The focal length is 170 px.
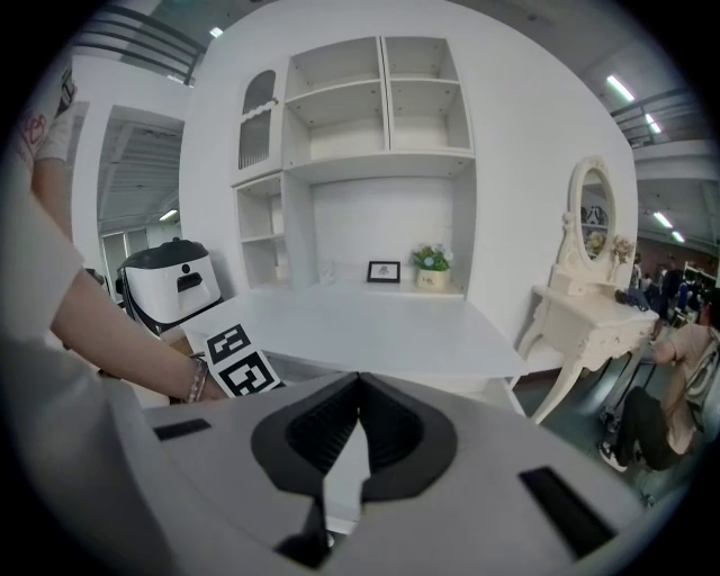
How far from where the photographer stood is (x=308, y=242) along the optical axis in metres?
0.782

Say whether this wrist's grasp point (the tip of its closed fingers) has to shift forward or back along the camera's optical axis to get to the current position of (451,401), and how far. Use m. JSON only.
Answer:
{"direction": "back", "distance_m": 0.039}

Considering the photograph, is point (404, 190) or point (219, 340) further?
point (404, 190)

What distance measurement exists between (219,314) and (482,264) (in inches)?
45.72

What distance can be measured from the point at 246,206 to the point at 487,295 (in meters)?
1.293

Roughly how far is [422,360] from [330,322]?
0.890 feet

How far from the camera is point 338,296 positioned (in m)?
0.662

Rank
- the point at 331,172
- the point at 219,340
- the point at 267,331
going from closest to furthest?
1. the point at 219,340
2. the point at 267,331
3. the point at 331,172

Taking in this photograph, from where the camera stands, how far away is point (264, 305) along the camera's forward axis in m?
0.591

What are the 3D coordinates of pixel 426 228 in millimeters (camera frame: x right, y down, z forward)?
(304, -283, 736)

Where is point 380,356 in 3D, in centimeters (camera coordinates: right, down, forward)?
(3.9, 13.7, 33.1)

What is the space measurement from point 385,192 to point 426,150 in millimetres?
298

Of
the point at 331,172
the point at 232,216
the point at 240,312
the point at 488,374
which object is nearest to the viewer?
the point at 488,374

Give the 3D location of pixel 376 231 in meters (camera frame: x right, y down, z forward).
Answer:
(0.069, -0.279, 0.782)

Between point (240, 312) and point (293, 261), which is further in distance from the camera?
point (293, 261)

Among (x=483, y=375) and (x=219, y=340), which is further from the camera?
(x=483, y=375)

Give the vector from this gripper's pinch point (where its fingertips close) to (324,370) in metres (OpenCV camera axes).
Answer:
(-0.087, 0.153, 0.290)

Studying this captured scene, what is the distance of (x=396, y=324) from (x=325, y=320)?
205 millimetres

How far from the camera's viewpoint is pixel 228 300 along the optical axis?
63.1cm

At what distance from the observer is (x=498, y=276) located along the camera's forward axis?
2.404 feet

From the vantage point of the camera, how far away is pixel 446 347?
34.4cm

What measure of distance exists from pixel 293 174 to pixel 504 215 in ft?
3.216

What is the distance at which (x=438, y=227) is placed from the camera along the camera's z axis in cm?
72.5

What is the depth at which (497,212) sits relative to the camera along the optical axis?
63.6cm

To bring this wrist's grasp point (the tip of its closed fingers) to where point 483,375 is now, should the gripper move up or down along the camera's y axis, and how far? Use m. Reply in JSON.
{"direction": "down", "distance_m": 0.107}

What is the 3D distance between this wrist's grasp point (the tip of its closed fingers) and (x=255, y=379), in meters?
0.150

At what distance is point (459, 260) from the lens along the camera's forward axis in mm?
633
